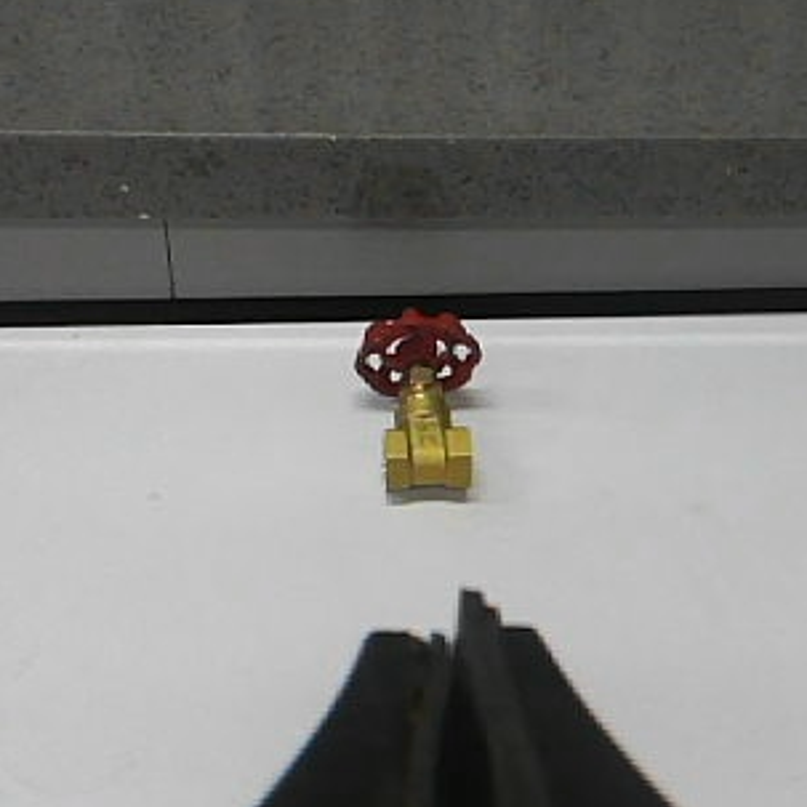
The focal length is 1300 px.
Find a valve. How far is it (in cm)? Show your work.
Position in the image: (419, 355)
Endpoints: (418, 312), (418, 486)
Span in pixels = 486 - 312 = 174 px
Actual span ≈ 7.1 cm
Depth = focal length · actual span / span in pixels = 1300 · 7.1 / 174 = 53.0 cm
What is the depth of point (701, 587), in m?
0.479
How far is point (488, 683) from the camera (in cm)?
11.1
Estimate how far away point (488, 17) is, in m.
0.638
